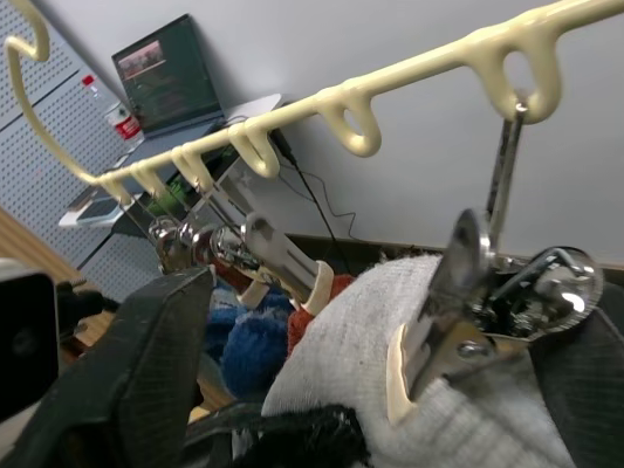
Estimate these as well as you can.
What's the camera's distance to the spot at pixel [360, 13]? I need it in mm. 803
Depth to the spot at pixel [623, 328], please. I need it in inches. 2.7
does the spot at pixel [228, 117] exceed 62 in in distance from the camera No
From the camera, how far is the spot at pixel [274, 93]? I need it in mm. 1006
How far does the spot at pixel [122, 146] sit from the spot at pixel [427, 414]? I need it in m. 1.338
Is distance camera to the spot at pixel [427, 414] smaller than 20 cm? Yes
